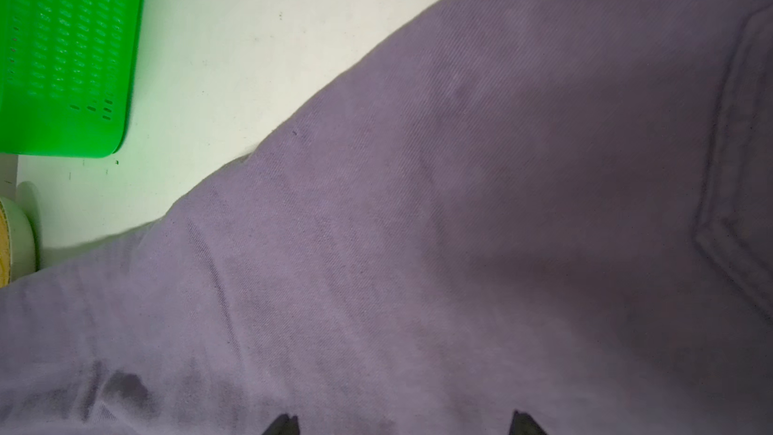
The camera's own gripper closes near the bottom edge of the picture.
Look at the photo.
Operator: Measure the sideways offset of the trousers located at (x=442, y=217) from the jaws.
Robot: The lateral move that lines the hand up with the trousers located at (x=442, y=217) is 1.9 centimeters to the right.
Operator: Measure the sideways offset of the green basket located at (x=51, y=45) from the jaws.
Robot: The lateral move that lines the hand up with the green basket located at (x=51, y=45) is 29.2 centimeters to the left.
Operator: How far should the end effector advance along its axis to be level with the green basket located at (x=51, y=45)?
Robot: To be level with the green basket located at (x=51, y=45), the gripper must still advance 23.8 centimeters.
